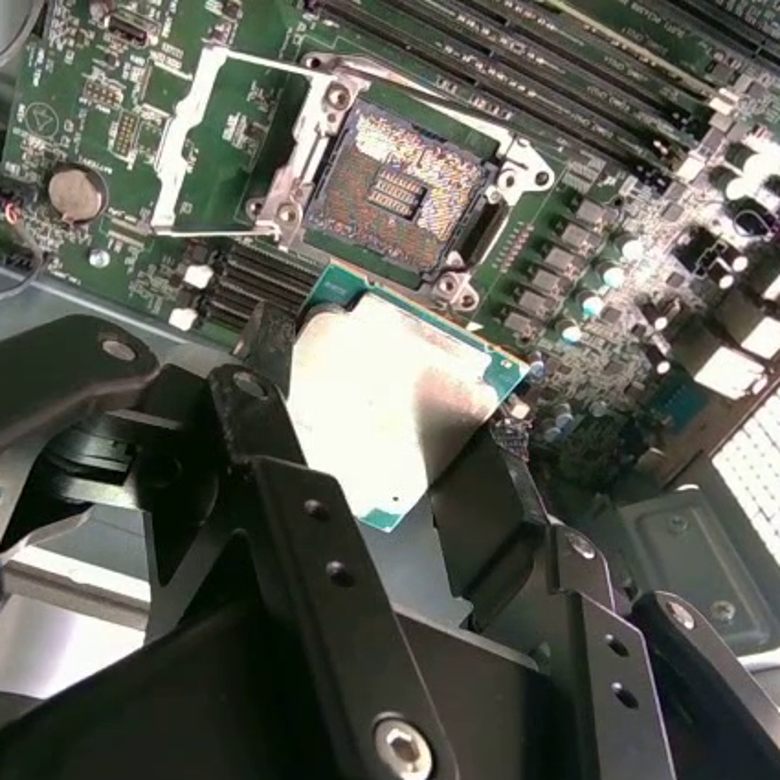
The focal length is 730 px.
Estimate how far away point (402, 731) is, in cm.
6.6
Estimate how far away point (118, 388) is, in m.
0.10
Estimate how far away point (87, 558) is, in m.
0.19
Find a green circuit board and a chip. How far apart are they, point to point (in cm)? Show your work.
Green circuit board: at (634, 100), depth ≈ 25.6 cm
Chip: at (401, 191), depth ≈ 27.7 cm
Offset across the image ≈ 8.5 cm
Depth offset = 27.7 - 25.6 = 2.1 cm
Total distance = √(offset across the image² + depth offset²) = √(8.5² + 2.1²) = 8.8 cm
